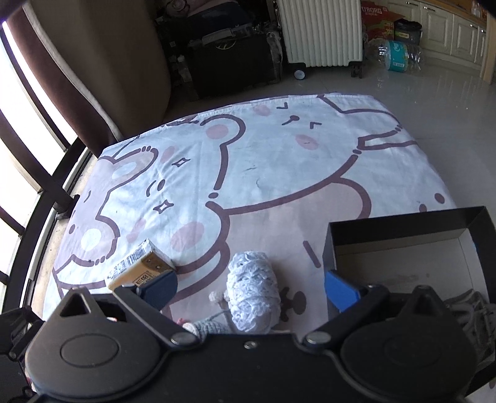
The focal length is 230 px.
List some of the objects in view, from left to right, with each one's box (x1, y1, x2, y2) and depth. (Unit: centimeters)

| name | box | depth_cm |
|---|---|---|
| clear plastic bottle | [177, 55, 199, 101] | 79.8 |
| black storage box | [185, 31, 282, 98] | 78.0 |
| white yarn ball | [209, 291, 224, 303] | 22.6 |
| white yarn ball | [227, 251, 281, 334] | 19.2 |
| clear plastic bottle | [366, 38, 423, 73] | 75.1 |

